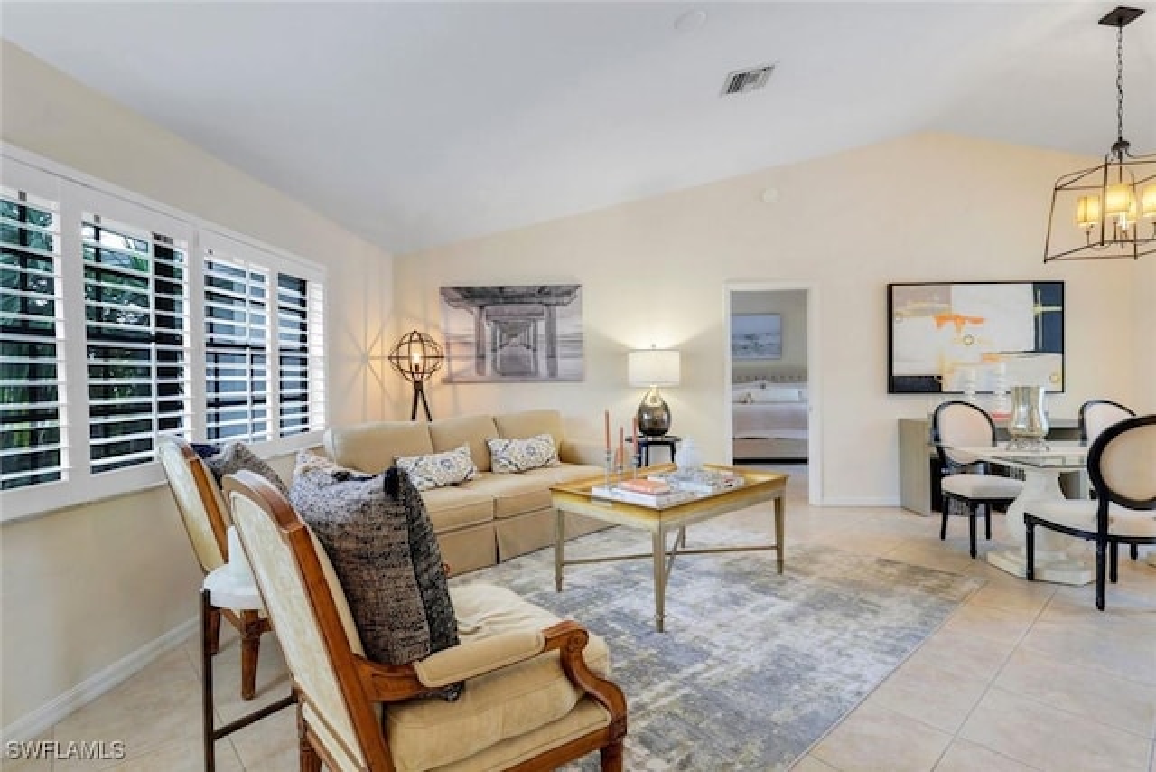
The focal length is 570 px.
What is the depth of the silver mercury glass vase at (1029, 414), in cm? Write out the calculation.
Endpoints: (1032, 385), (1028, 449)
True size: about 39.3 cm
Size in the image = sqrt((1032 - 1028)^2 + (449 - 385)^2) = 64 px
Distance = focal length * true size / size in the image = 570 * 39.3 / 64 = 350.0 cm
